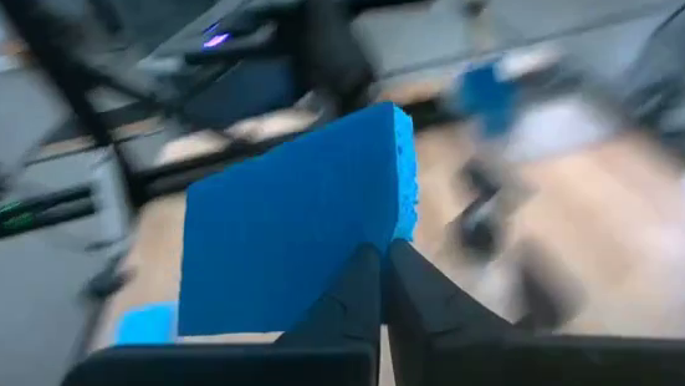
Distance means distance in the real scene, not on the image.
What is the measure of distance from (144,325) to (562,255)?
1.494 ft

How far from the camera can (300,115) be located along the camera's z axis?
752 millimetres

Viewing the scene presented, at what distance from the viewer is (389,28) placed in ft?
11.428

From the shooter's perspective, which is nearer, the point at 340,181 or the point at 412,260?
the point at 412,260

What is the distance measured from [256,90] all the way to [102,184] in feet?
3.273

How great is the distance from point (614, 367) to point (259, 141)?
0.626 meters

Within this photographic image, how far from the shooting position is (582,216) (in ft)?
1.508

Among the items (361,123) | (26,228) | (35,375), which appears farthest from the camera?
(26,228)

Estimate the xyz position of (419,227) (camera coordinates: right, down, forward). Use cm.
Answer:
(9.4, 4.2, 49.4)

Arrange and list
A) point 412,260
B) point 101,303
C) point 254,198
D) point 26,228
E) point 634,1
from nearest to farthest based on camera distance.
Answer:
point 412,260 → point 254,198 → point 101,303 → point 26,228 → point 634,1

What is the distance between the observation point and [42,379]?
42.6 cm

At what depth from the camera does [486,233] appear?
24.3cm

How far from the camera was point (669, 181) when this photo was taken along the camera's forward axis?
0.473 metres

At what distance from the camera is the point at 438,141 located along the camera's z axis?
2.036ft

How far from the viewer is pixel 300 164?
13.7cm

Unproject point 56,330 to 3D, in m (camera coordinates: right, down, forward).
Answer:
(-0.342, 0.164, 0.476)

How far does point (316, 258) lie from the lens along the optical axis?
0.125 meters

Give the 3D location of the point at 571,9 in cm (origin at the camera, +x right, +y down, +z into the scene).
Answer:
(173.8, -139.4, 303.4)

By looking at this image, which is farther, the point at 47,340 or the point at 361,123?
the point at 47,340

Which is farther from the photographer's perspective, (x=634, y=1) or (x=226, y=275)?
(x=634, y=1)

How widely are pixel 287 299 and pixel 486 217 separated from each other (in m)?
0.155

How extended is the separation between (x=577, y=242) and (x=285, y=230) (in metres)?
0.407

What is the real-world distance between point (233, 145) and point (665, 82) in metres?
1.968
